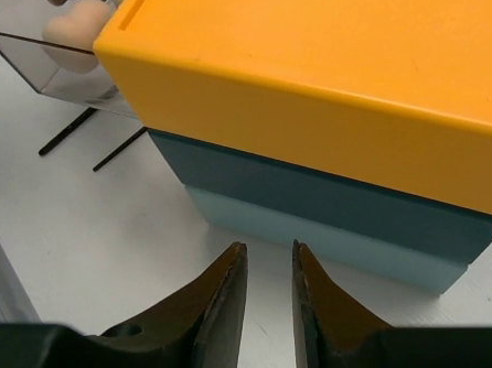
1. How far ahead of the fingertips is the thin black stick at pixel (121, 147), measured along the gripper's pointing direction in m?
0.270 m
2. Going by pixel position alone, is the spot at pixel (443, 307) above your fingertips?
No
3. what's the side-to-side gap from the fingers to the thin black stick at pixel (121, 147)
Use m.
Left 0.179 m
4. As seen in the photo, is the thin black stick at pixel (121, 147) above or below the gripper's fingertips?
Above
